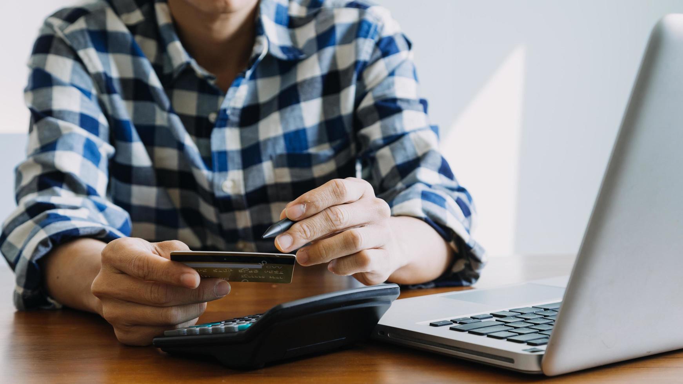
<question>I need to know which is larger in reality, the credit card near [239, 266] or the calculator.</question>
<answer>The calculator</answer>
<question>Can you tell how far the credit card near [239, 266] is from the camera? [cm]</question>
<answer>59.5 cm</answer>
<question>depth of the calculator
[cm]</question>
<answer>56.4 cm</answer>
